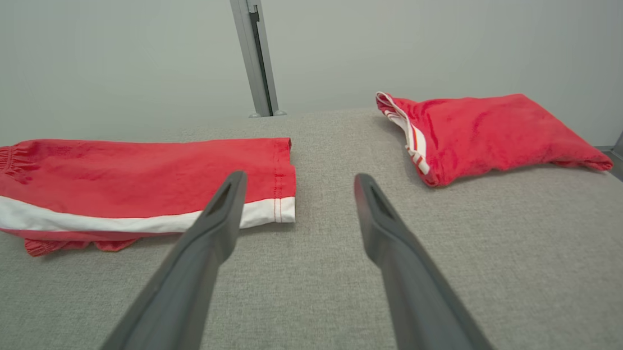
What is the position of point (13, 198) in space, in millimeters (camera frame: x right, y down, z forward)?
(-267, 22, 230)

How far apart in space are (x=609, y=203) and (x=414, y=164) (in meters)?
0.17

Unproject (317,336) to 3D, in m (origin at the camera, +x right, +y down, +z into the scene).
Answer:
(0.004, 0.101, 0.176)

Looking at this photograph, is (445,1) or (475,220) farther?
(445,1)

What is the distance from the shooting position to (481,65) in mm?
657

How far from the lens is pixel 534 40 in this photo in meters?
0.62

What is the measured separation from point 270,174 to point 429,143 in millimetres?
162

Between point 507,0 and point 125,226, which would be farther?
point 507,0

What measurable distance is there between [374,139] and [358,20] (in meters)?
0.40

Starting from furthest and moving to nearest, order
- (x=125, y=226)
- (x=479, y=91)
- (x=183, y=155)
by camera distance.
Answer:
(x=479, y=91)
(x=183, y=155)
(x=125, y=226)

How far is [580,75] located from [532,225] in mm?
701

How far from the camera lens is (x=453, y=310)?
6.2 cm

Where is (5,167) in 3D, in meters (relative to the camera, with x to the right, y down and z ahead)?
(-0.308, -0.006, 0.256)

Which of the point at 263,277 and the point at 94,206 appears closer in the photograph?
the point at 263,277

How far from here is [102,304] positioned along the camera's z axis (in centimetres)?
20.0

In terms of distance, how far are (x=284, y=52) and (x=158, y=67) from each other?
1.052 feet

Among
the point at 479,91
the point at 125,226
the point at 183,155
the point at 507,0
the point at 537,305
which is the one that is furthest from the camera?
the point at 479,91

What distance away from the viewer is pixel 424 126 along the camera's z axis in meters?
0.32

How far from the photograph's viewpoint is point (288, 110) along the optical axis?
743 millimetres

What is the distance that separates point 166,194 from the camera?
24.5cm

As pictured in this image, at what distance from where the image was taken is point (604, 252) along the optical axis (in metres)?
0.20

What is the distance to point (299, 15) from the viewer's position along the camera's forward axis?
23.74 inches

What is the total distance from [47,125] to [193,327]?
106.2 centimetres
